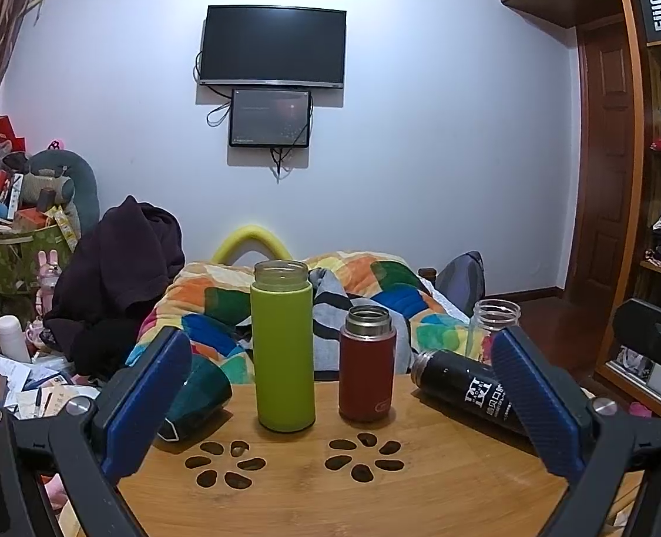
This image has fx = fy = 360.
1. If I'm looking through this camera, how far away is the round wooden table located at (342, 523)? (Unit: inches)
Estimated at 9.5 in.
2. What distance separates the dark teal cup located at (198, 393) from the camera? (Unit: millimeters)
Depth: 343 mm.
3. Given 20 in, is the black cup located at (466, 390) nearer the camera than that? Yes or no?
yes
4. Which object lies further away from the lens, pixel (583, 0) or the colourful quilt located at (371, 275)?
Farther: pixel (583, 0)
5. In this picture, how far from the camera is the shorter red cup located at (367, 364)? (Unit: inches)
Approximately 14.4 in.
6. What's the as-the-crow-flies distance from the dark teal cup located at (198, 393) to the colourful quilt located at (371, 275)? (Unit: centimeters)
It comes to 80.4 cm.
